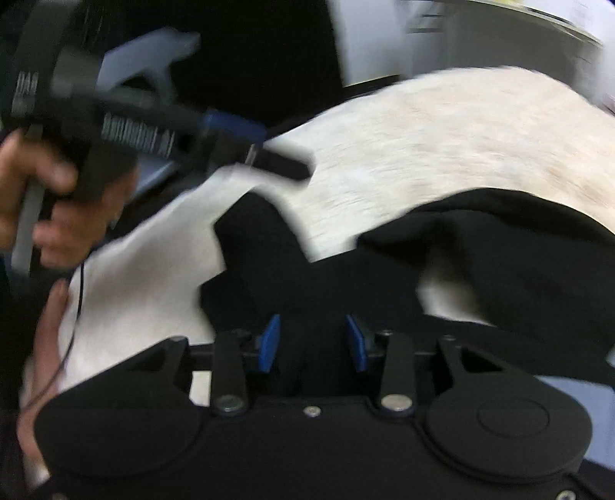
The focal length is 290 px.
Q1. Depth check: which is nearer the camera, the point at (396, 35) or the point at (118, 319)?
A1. The point at (118, 319).

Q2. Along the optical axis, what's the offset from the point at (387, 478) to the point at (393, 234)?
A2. ~15.6 cm.

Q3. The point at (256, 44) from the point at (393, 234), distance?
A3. ~140.5 cm.

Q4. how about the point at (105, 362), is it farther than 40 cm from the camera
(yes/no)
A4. No.

